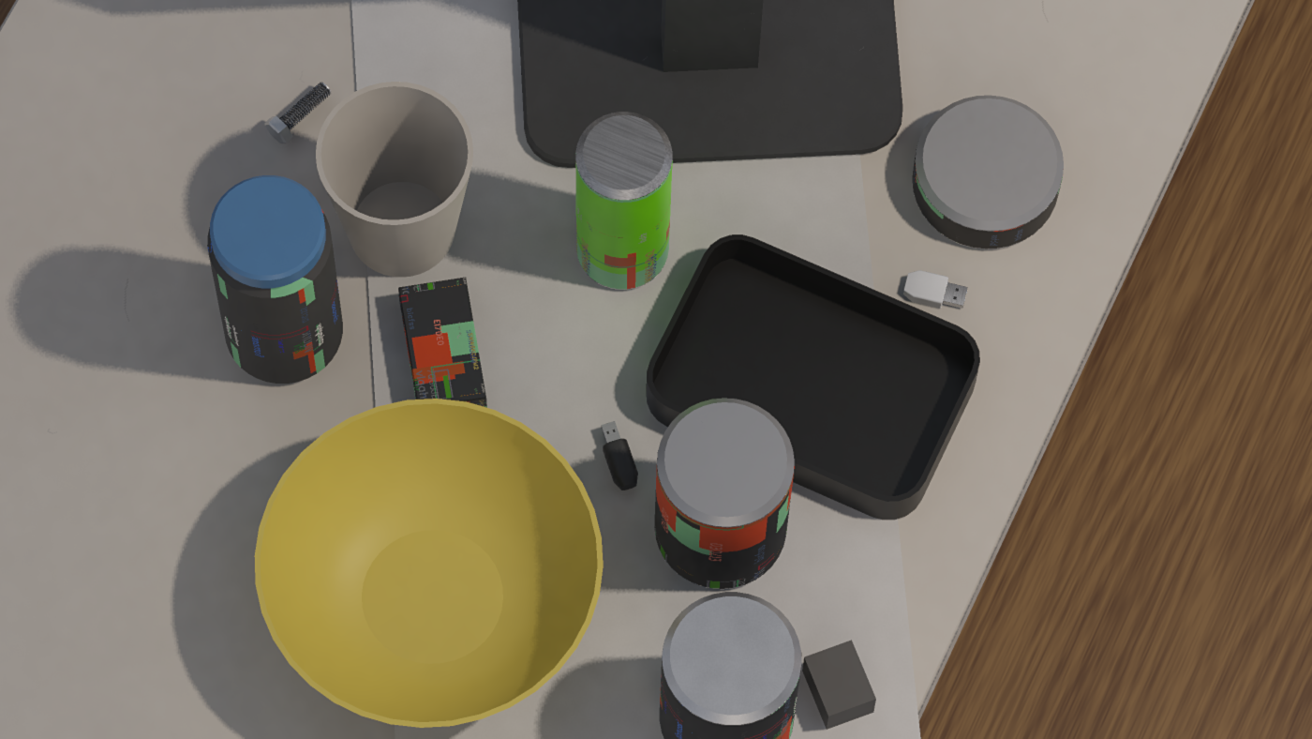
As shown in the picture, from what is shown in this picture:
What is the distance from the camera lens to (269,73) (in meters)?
2.646

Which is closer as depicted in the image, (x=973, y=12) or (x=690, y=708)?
(x=690, y=708)

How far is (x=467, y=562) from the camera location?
8.295 ft

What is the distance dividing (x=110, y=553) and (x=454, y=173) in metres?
0.288

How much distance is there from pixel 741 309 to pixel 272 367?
0.270 meters

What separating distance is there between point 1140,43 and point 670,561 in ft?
1.408

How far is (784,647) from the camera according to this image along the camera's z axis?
94.51 inches

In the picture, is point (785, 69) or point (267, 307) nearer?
point (267, 307)

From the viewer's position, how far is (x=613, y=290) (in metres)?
2.595

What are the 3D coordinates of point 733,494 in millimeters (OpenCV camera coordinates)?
(41, 67, 2432)

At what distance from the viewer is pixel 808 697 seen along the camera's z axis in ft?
8.221

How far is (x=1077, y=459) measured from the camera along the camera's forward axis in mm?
3273

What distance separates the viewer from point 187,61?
2648 mm

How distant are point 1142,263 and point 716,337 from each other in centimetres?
81.7

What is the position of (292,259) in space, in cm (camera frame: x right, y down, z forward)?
(-19.5, -5.9, 243.8)

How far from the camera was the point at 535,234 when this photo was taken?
8.555 ft
